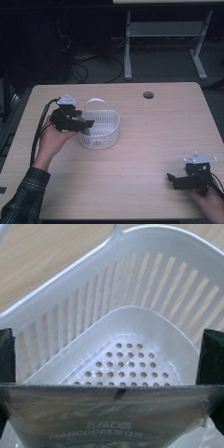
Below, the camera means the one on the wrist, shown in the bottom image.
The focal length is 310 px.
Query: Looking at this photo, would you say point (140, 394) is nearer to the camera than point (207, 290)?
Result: Yep
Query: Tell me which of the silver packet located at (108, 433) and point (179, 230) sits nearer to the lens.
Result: The silver packet located at (108, 433)
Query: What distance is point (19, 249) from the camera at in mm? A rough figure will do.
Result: 294 mm
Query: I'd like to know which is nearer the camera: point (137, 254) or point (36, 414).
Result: Point (36, 414)
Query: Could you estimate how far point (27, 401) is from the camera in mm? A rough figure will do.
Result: 67 mm
